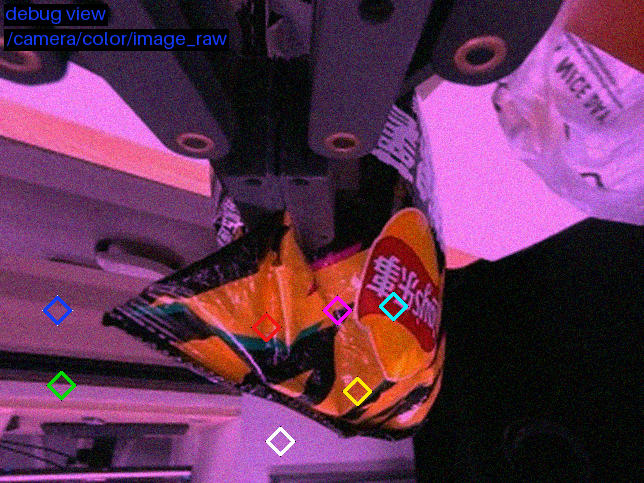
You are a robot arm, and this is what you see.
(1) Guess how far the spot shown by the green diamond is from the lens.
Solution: 115.3 cm
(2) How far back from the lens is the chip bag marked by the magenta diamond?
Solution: 10.9 cm
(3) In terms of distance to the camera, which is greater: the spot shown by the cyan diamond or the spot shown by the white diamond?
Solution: The spot shown by the white diamond
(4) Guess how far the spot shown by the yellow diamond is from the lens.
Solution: 11.7 cm
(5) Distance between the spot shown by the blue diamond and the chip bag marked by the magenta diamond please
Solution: 139.1 cm
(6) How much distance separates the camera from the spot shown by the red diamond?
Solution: 9.9 cm
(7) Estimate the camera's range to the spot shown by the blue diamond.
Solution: 126.2 cm
